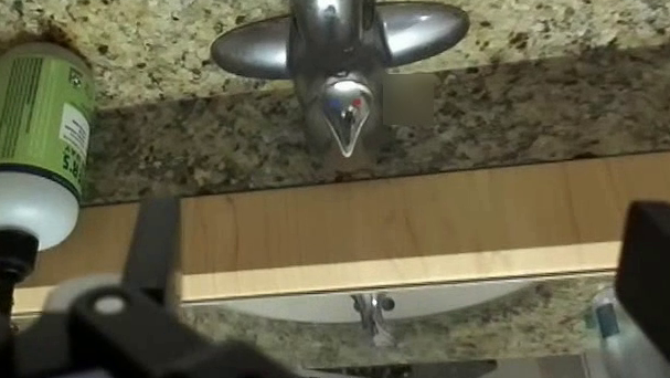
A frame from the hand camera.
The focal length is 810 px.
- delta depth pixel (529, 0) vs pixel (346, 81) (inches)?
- Roughly 2.9 inches farther from the camera.
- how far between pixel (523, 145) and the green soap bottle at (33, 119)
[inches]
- Roughly 11.4 inches.
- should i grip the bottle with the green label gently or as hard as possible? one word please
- gently
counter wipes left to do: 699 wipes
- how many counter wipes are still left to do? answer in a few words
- 699 wipes
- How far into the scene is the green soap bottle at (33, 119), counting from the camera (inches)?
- The camera is 17.8 inches from the green soap bottle at (33, 119).
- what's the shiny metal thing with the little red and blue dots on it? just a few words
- a sink faucet
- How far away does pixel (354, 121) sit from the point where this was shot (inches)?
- I'd estimate 16.2 inches.
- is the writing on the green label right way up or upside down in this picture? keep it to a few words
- upside down
